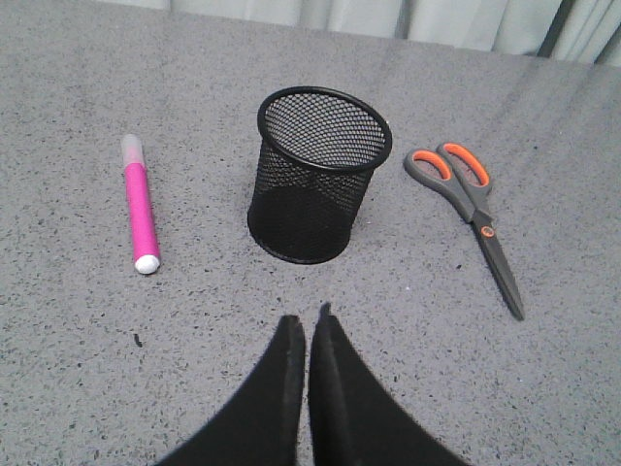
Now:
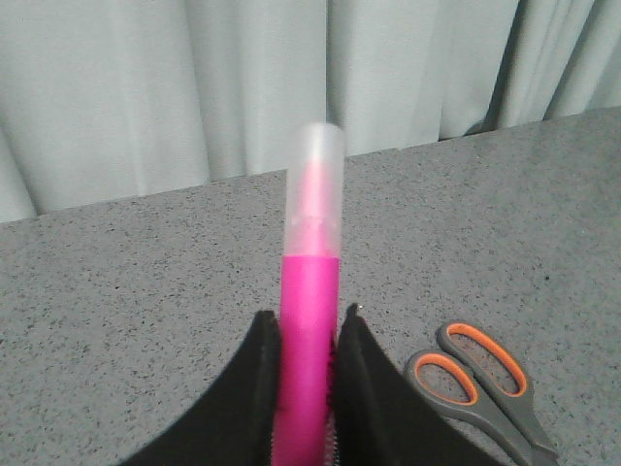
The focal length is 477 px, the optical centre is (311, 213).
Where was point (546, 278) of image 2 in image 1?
[535, 147]
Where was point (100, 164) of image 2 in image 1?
out of view
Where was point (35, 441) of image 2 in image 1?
[162, 116]
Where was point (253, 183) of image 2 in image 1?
[331, 35]
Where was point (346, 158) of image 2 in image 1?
[409, 41]
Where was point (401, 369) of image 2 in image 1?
[403, 157]
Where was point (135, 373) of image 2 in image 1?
[227, 106]
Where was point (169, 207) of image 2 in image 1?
[265, 31]
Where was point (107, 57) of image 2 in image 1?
out of view
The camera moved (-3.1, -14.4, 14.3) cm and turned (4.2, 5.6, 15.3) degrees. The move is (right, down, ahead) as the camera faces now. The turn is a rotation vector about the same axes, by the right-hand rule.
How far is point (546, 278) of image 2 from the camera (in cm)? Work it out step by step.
Same point in image 1: (535, 147)
Lens distortion: small
Corrected for the turn = (535, 147) rotated by (-4.2, -5.6, -15.3) degrees = (460, 136)
Disparity in y = 136 - 278 = -142 px
Pixels from centre = 136 - 213 = -77 px
Depth = (focal length * move down - pixels from centre * move ahead) / disparity = (477 * (-14.4) - (-77) * 14.3) / (-142) = (-6868.8 - (-1101.1)) / (-142) = -5767.7 / (-142) = 40.6 cm
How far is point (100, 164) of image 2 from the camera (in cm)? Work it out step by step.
Same point in image 1: out of view, so can't triangulate
Estimated depth ~ 43.8 cm
